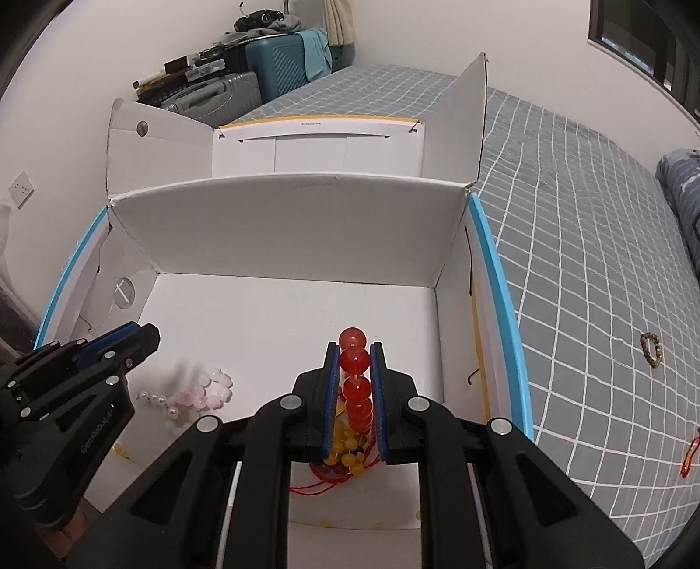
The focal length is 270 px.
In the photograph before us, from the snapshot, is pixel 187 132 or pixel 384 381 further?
pixel 187 132

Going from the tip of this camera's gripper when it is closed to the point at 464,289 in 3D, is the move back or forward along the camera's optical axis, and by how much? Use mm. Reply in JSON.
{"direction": "forward", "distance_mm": 41}

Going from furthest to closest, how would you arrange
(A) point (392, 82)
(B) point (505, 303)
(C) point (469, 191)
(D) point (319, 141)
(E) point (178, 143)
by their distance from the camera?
1. (A) point (392, 82)
2. (D) point (319, 141)
3. (E) point (178, 143)
4. (C) point (469, 191)
5. (B) point (505, 303)

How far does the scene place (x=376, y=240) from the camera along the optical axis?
0.699 feet

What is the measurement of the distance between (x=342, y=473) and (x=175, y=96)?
3.155 feet

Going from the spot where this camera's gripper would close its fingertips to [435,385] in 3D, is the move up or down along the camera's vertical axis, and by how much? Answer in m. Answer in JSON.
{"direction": "down", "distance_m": 0.046}

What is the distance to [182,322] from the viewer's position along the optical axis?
0.234m

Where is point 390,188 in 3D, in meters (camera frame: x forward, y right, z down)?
(0.172, 0.022, -0.064)

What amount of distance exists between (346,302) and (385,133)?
0.268 metres

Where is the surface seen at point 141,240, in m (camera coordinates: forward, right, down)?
(0.221, -0.235, -0.047)

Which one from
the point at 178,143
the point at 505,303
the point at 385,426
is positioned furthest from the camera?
the point at 178,143

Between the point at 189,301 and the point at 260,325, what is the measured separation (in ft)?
0.306

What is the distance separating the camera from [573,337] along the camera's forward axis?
22.2cm

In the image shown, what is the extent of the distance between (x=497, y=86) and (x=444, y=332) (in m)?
1.056

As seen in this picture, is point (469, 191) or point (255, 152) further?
point (255, 152)

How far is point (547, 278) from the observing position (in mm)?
276

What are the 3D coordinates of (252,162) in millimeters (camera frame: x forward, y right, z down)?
(372, -166, -192)

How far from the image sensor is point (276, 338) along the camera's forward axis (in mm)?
228

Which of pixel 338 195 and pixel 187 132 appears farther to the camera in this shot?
pixel 187 132

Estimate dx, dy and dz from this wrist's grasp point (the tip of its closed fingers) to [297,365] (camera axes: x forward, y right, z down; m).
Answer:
(0.086, -0.051, 0.031)

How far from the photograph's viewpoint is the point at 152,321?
0.761 feet

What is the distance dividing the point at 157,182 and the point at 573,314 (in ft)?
1.724

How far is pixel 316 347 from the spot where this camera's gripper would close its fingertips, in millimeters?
103

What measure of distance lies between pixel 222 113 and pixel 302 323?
2.599 ft

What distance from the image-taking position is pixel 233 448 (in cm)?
6.3

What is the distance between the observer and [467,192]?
0.542 feet

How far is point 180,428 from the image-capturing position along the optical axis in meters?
0.170
